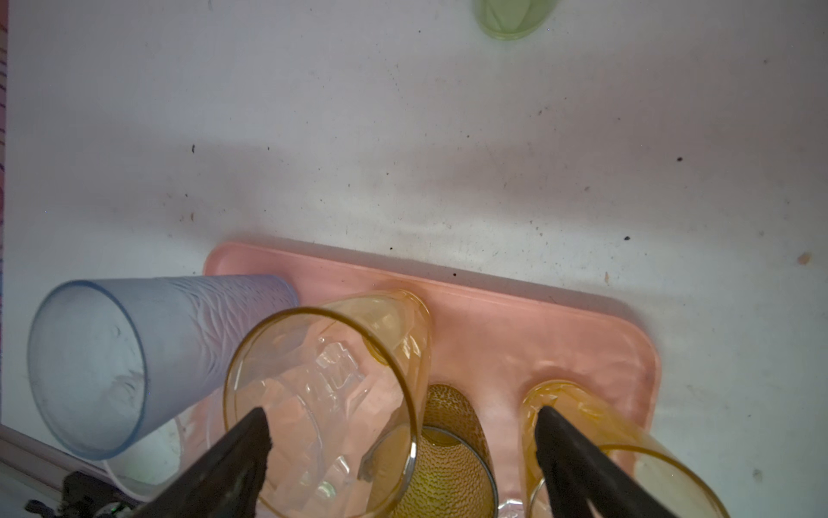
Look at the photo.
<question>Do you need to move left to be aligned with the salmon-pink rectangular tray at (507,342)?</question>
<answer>No.</answer>
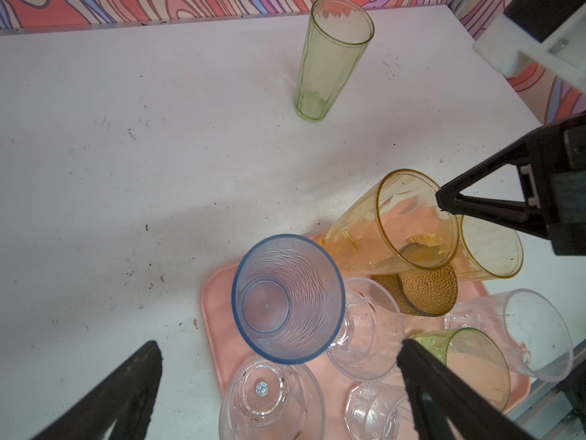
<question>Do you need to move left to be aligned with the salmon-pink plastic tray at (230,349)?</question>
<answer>Yes.</answer>
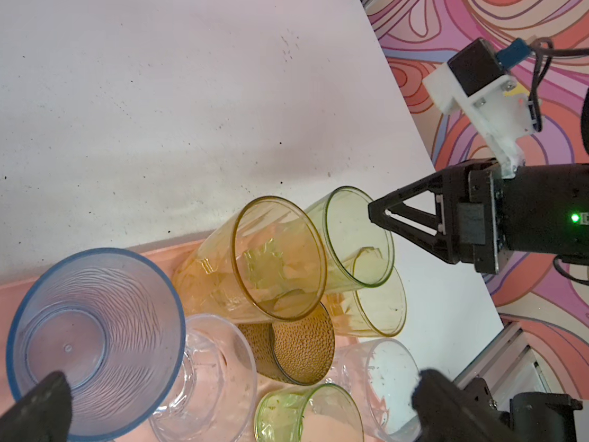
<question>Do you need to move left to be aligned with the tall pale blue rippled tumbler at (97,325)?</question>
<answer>Yes.</answer>
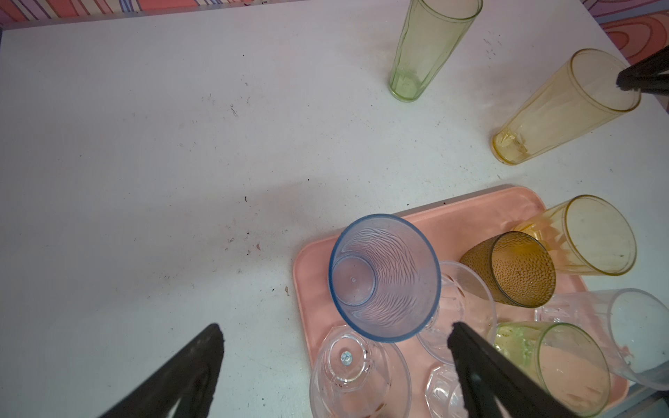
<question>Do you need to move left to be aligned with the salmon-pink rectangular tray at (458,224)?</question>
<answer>No.</answer>
